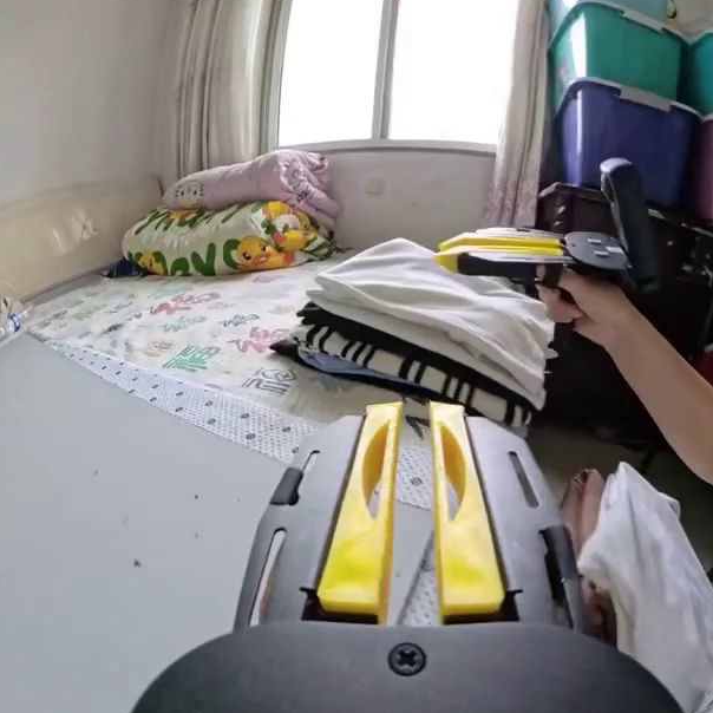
[request] I'd like the distance from the camera to the surface at (209, 417). Answer in a sentence.
[reply] The surface at (209, 417) has a depth from the camera of 517 mm.
[request] How far back from the lens is the surface at (685, 294)? Answer in a sentence.
[reply] In camera coordinates, the surface at (685, 294) has a depth of 911 mm.
[request] Which one is less deep in the scene, the surface at (419, 139) or the surface at (126, 503)? Answer in a sentence.
[reply] Out of the surface at (419, 139) and the surface at (126, 503), closest to the camera is the surface at (126, 503).
[request] Which is nearer in depth, the surface at (695, 347) or the surface at (502, 373)? Answer in a sentence.
[reply] Comparing how far the surface at (695, 347) and the surface at (502, 373) are from the camera, the nearer is the surface at (502, 373).
